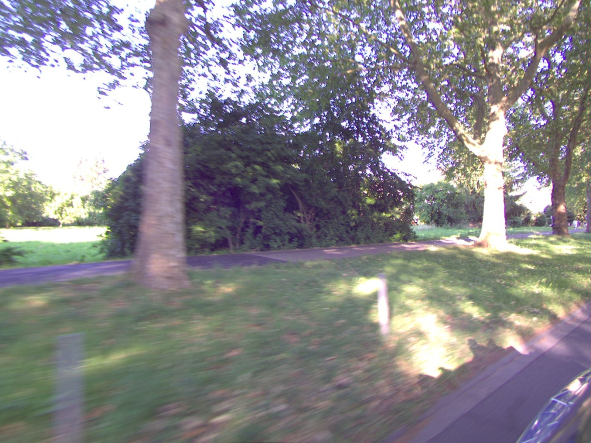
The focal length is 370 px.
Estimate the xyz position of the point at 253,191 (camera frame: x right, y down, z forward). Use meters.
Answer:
(-1.52, -1.05, 12.94)

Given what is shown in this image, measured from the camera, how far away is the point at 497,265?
10.4 metres

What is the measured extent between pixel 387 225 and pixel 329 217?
3.89 meters

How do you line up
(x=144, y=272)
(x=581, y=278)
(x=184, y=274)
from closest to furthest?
1. (x=144, y=272)
2. (x=184, y=274)
3. (x=581, y=278)

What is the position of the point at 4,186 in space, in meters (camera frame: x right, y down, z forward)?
(-29.53, -3.44, 35.05)

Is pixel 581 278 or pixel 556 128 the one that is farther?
pixel 556 128

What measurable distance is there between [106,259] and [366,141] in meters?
17.1

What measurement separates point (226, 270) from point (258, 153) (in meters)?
6.57

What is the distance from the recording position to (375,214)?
22127mm

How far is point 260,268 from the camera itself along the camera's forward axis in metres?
8.45

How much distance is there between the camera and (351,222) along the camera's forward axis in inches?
767

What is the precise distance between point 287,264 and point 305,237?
7.63m

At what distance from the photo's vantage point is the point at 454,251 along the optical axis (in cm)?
1396

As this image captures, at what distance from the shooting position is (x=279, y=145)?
1300 cm

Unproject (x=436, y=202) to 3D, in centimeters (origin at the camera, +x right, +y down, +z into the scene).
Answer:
(1926, -257, 5210)

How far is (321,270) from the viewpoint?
28.0 feet

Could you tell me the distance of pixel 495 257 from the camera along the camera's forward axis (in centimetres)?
1282

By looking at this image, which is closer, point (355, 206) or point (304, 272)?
point (304, 272)

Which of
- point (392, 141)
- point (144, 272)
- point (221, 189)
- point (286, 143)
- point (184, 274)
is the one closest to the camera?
point (144, 272)

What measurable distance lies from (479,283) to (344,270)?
8.97 feet

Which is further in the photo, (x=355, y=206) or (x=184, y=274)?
(x=355, y=206)

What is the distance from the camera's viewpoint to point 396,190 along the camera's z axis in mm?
22852

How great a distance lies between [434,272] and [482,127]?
12.1m
